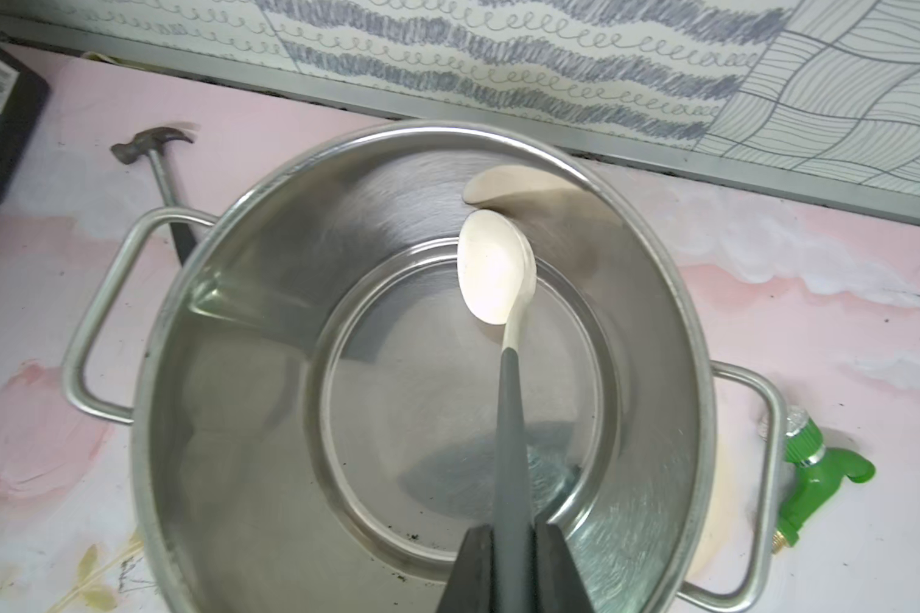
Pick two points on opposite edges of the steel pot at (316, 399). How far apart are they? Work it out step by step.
Actual size ≈ 26.2 cm
Edges: (140, 532), (696, 317)
Size in pixels = √((696 − 140)² + (532 − 317)²) = 596 px
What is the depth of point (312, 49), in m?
0.392
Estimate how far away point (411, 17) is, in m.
0.333
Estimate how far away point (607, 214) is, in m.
0.213
